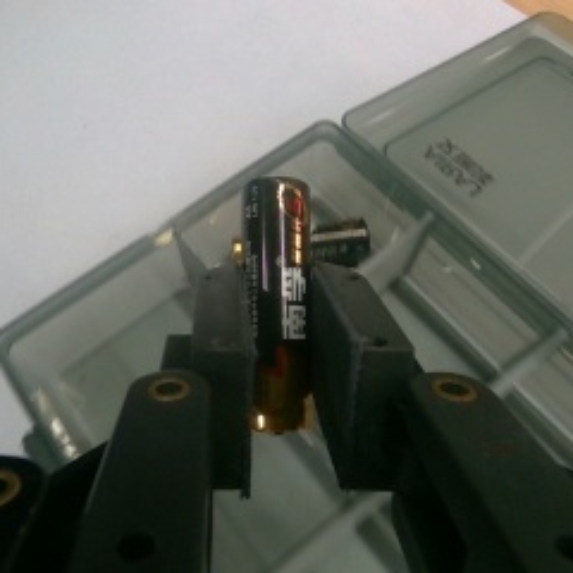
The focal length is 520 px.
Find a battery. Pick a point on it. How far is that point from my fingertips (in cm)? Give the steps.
Where the fingertips would meet: pixel (269, 316), depth ~ 11.2 cm
Battery: pixel (275, 196), depth ~ 9.9 cm
Ahead = object depth - fingertip depth = 9.9 - 11.2 = -1.3 cm
Right of the fingertips ~ 0.0 cm
Down from the fingertips ~ -2.3 cm
Distance = sqrt(ahead**2 + right**2 + down**2) = sqrt((-1.3)**2 + 0.0**2 + (-2.3)**2) = 2.6 cm
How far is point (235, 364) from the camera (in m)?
0.08
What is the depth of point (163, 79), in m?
0.24
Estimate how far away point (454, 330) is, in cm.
18.3
